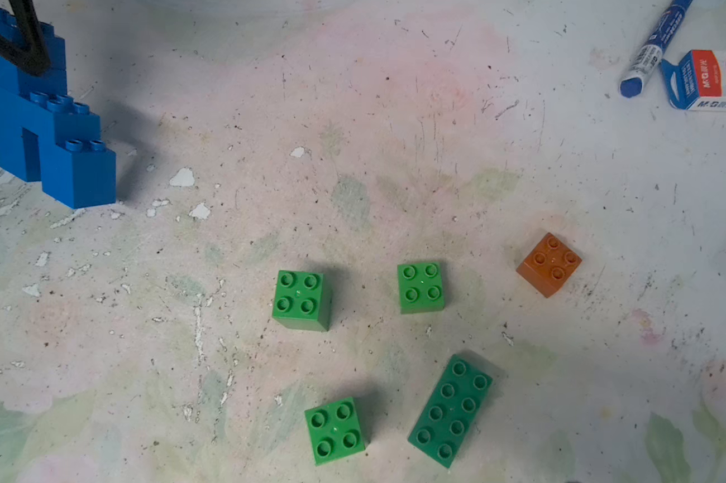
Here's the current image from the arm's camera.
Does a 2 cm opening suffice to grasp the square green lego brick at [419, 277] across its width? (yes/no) no
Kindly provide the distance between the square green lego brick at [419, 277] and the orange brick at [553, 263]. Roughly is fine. 10 cm
